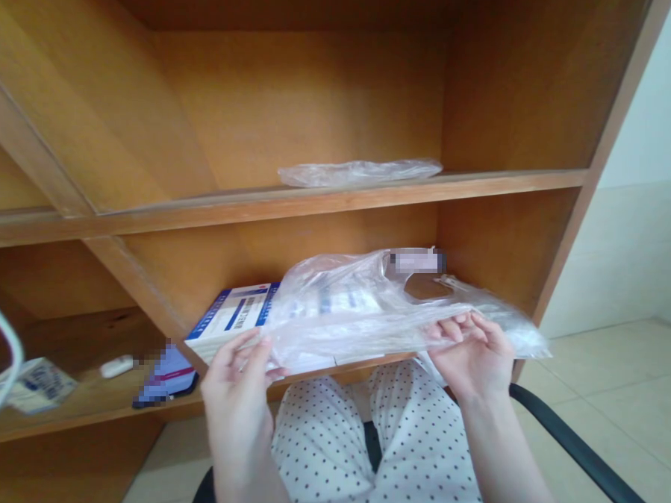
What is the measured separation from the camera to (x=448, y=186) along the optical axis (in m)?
0.254

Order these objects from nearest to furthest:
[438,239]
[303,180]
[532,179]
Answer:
[532,179] < [303,180] < [438,239]

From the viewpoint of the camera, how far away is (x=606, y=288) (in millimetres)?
986

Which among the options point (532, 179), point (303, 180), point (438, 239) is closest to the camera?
point (532, 179)

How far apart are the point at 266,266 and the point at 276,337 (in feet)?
1.420

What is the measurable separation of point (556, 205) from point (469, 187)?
0.542 feet

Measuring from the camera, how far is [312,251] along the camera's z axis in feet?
2.143

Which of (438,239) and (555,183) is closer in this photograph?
(555,183)

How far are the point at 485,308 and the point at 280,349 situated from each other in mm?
395

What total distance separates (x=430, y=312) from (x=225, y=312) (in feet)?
0.915

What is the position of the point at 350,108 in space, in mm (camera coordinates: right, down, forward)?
(33, -392, 523)

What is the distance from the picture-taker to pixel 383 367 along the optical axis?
1.892 ft

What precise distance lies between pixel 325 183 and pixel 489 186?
0.208 metres

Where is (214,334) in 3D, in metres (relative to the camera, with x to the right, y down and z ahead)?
(-0.146, 0.134, 0.308)

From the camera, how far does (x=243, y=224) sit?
23.46 inches

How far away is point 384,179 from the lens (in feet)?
1.094

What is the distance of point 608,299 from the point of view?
1.019m

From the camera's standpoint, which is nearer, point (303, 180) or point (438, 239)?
point (303, 180)

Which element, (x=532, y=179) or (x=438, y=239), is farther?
(x=438, y=239)

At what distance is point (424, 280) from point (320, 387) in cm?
41.2

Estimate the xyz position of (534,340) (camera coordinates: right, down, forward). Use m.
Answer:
(0.321, 0.191, 0.352)

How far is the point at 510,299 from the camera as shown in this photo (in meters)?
0.427

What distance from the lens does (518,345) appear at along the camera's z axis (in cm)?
35.4
